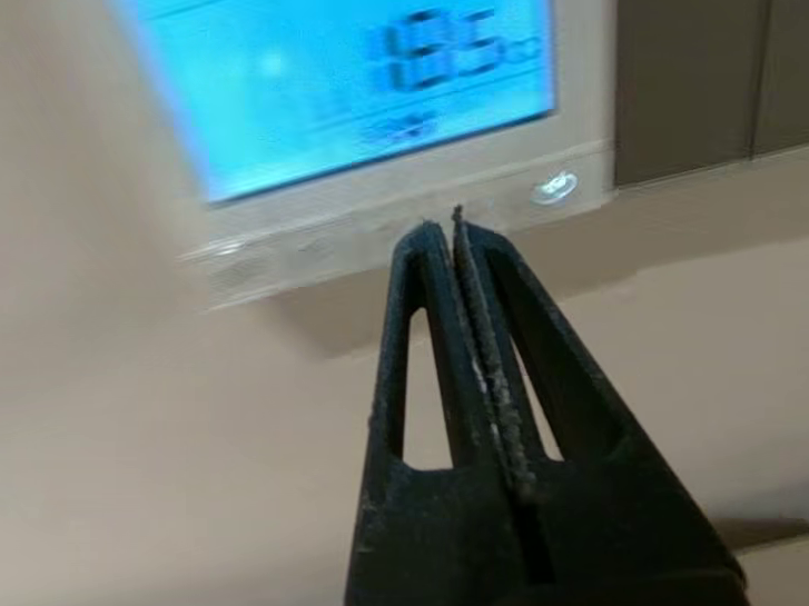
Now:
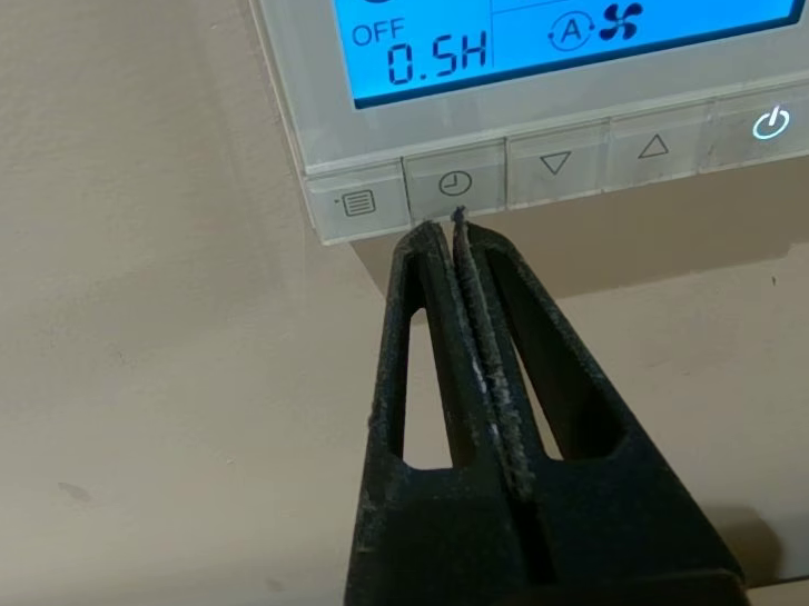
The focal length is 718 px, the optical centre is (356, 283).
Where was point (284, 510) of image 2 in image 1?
[282, 517]
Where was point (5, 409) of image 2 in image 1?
[31, 441]
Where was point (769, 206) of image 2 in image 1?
[664, 225]
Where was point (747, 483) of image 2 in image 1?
[700, 468]
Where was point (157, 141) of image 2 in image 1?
[138, 212]
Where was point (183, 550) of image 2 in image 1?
[197, 559]
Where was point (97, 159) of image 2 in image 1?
[90, 229]
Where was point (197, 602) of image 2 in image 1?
out of view
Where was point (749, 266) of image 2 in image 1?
[658, 276]
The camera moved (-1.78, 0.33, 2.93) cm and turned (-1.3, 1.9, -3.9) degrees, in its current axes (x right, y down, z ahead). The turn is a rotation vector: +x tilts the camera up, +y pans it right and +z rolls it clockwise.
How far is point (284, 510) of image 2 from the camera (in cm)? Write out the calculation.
In image 1: (282, 517)
Lens distortion: small
Without the rotation = (282, 517) rotated by (1.3, -1.9, 3.9) degrees = (243, 494)
Shift in x = 243 − 284 = -41 px
Pixels from centre = 243 − 356 = -113 px
Depth = (focal length × move right − pixels from centre × move ahead) / shift = (718 × (-1.78) − (-113) × 2.93) / (-41) = (-1278.04 − (-331.09)) / (-41) = -946.95 / (-41) = 23.1 cm
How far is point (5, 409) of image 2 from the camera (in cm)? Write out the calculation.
In image 1: (31, 441)
Lens distortion: small
Without the rotation = (31, 441) rotated by (1.3, -1.9, 3.9) degrees = (-6, 403)
Shift in x = -6 − 5 = -11 px
Pixels from centre = -6 − 356 = -362 px
Depth = (focal length × move right − pixels from centre × move ahead) / shift = (718 × (-1.78) − (-362) × 2.93) / (-11) = (-1278.04 − (-1060.66)) / (-11) = -217.38 / (-11) = 19.8 cm
